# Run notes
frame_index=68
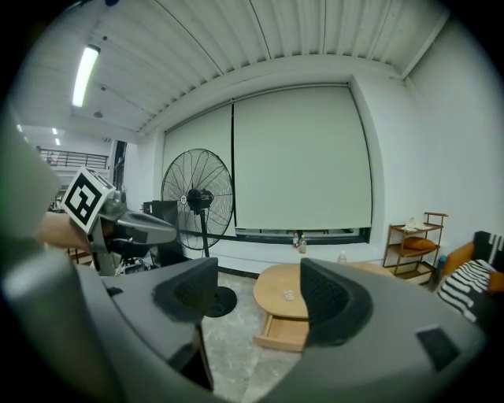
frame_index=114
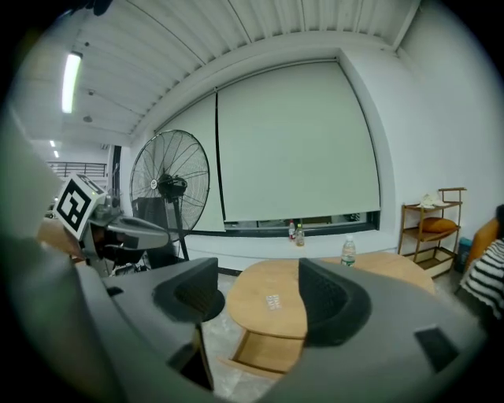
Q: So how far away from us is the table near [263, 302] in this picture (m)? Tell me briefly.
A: About 0.42 m.
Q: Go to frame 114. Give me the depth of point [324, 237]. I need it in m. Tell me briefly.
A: 1.14 m or so.
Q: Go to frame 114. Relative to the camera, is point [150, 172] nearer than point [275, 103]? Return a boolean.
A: true
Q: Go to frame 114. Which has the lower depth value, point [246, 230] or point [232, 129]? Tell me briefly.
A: Looks like point [232, 129].
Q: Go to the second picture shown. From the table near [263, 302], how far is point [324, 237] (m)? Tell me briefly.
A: approx 1.02 m
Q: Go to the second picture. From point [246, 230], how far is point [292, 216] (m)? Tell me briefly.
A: 0.71 m
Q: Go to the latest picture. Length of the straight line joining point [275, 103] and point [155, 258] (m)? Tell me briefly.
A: Best guess: 2.56 m.
